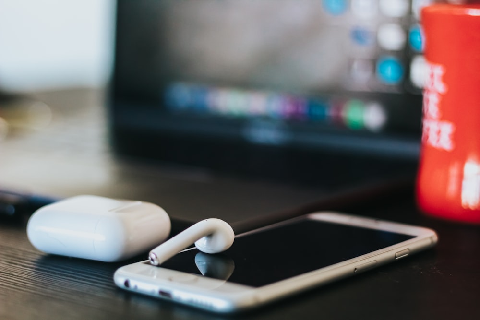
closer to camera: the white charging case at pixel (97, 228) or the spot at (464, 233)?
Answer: The closer one is the white charging case at pixel (97, 228).
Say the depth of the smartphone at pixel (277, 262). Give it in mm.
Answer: 352 mm.
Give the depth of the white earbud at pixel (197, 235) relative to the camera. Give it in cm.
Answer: Somewhere near 34.9 cm.
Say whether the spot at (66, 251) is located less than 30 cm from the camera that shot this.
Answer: no
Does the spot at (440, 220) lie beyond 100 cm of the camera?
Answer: no
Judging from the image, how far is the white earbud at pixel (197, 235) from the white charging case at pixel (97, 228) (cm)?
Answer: roughly 4.0 cm
